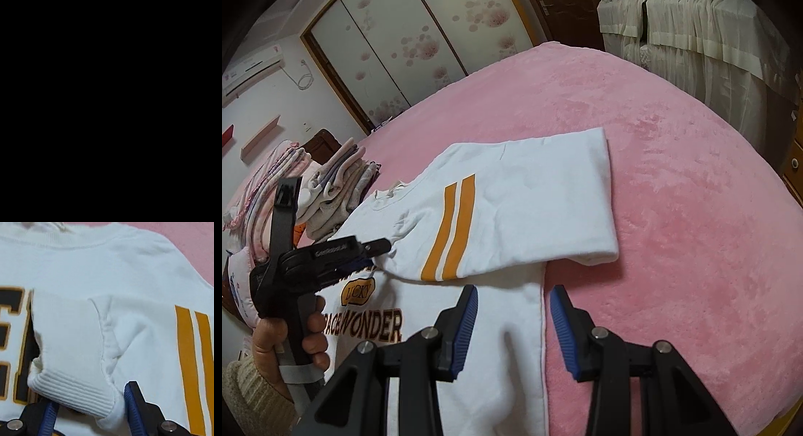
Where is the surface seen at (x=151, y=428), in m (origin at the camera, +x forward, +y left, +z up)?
(0.078, -0.020, -0.042)

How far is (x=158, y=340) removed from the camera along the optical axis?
0.571ft

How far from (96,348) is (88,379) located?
3.1 cm

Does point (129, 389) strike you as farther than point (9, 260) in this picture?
No

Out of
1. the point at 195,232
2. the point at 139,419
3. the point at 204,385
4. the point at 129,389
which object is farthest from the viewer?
the point at 195,232

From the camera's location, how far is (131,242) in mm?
225

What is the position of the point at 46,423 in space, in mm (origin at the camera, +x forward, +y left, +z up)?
(82, 27, -43)

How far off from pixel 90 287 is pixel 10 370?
0.312ft

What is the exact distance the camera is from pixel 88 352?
0.130 metres

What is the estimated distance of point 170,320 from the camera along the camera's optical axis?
0.192m

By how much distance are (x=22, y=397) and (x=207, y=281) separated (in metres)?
0.276

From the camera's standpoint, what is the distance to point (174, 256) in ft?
0.772

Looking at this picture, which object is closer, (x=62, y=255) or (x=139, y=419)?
(x=139, y=419)

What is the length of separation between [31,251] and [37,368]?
116 millimetres

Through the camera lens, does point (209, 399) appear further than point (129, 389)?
Yes

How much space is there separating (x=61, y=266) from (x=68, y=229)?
0.205ft

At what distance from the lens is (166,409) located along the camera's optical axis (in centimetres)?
14.8

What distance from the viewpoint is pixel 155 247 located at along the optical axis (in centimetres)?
23.0

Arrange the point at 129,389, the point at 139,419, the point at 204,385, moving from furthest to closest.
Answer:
1. the point at 204,385
2. the point at 129,389
3. the point at 139,419

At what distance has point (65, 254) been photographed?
0.182 m

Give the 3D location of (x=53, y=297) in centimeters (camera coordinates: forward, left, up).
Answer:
(15.0, 4.1, 2.4)

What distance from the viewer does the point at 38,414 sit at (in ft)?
0.274
